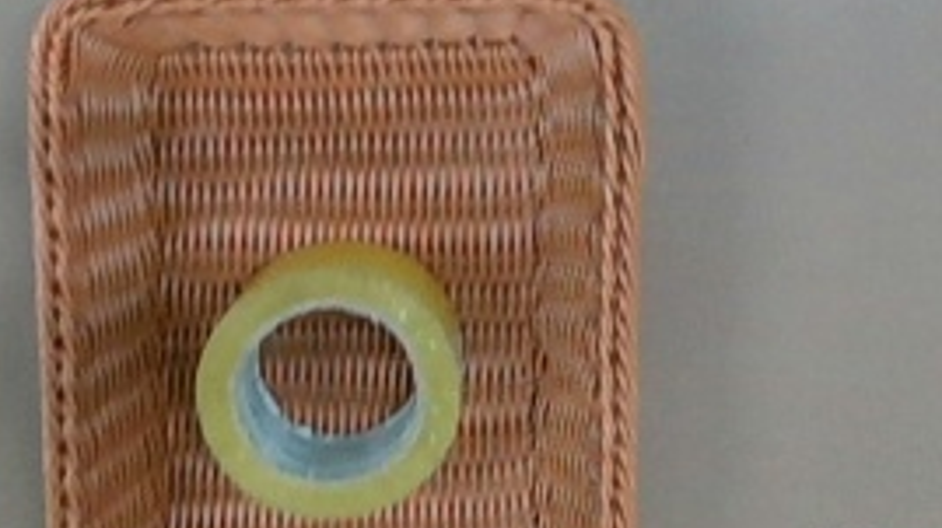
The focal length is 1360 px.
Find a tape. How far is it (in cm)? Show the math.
Location: (236, 400)
Edge pixels: (329, 246), (329, 519)
Apparent size = 519 - 246 = 273 px
True size: about 11.5 cm
Distance from the camera = focal length * true size / apparent size = 1360 * 11.5 / 273 = 57.3 cm
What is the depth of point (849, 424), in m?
0.62
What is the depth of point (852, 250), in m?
0.61
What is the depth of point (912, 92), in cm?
60.4
